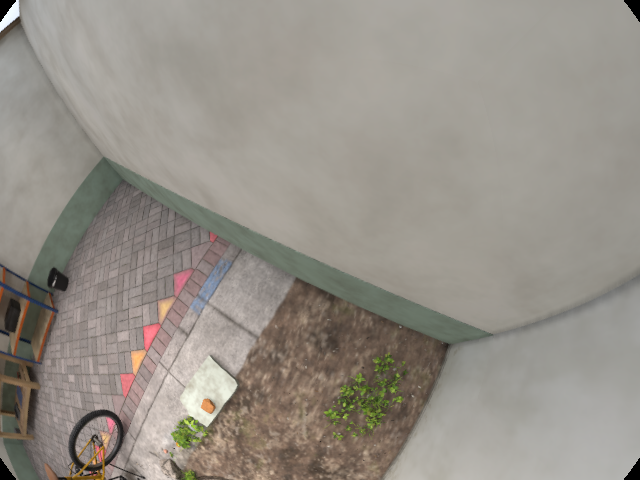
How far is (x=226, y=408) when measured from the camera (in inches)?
46.29

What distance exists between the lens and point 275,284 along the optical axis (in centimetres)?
157.8

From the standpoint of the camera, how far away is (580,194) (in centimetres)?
20.8

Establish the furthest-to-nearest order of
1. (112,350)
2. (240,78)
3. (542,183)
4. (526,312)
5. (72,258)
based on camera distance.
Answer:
1. (72,258)
2. (112,350)
3. (526,312)
4. (240,78)
5. (542,183)

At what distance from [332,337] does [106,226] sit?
2.937 m

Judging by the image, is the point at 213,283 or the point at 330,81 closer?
the point at 330,81

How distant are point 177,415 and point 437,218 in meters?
1.960

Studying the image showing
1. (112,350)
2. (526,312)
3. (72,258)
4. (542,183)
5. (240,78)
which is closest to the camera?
(542,183)

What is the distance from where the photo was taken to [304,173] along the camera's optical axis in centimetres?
58.3

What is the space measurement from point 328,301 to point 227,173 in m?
1.038

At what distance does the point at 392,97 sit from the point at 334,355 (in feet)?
4.552

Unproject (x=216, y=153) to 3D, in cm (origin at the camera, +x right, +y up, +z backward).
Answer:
(-35.1, 29.3, -70.1)

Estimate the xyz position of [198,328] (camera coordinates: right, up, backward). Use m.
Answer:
(-0.881, -0.642, -1.450)

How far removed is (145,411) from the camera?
43.77 inches

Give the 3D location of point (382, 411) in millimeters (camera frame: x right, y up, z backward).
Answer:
(381, -1046, -1120)

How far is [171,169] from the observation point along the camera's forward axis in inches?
41.69

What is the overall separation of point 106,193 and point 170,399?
283.7cm

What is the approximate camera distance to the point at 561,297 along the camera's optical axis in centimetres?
39.9

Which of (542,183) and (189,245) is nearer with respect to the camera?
(542,183)

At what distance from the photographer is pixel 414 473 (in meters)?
0.671

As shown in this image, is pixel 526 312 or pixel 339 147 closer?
pixel 339 147

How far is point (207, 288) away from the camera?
1.596 m

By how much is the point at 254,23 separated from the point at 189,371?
185.3 centimetres
